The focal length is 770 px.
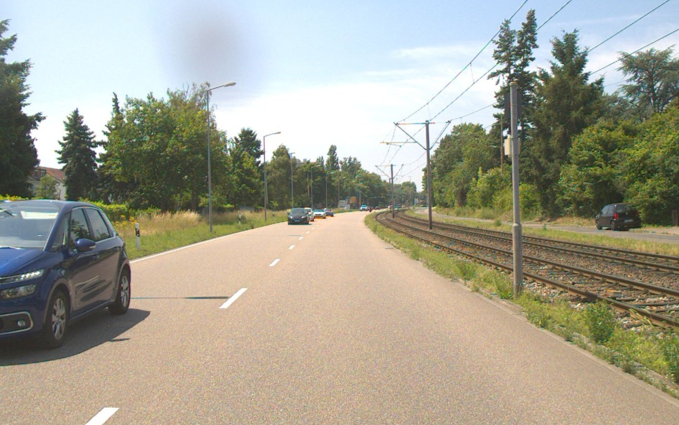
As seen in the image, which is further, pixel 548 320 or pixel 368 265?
pixel 368 265

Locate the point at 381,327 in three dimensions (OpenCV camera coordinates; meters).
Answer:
(0.54, 1.42, 9.97)

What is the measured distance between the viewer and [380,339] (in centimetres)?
899

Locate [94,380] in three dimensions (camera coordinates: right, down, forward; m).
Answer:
(-2.21, 1.44, 6.96)

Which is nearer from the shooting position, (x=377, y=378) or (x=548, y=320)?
(x=377, y=378)

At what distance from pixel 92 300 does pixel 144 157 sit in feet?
185

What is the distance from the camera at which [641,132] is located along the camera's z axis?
51068 millimetres

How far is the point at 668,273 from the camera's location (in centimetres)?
1701

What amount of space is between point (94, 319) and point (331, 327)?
121 inches

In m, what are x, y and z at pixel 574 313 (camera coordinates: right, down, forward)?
(3.21, 1.31, 10.41)

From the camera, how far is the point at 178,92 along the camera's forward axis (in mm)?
74544

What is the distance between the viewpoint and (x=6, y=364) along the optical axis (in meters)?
7.79

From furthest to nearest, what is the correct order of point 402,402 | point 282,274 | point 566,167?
point 566,167 > point 282,274 > point 402,402

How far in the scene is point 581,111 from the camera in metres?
61.5

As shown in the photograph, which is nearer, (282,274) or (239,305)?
(239,305)

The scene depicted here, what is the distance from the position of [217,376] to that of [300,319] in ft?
11.7

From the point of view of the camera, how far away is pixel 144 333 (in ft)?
31.2

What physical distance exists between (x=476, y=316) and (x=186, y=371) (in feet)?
16.5

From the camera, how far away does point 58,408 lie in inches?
234

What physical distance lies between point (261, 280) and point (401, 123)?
1543 inches

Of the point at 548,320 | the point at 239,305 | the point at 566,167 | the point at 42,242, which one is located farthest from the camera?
the point at 566,167

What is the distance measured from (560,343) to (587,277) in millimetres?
8512

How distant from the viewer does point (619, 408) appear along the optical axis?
5919 mm
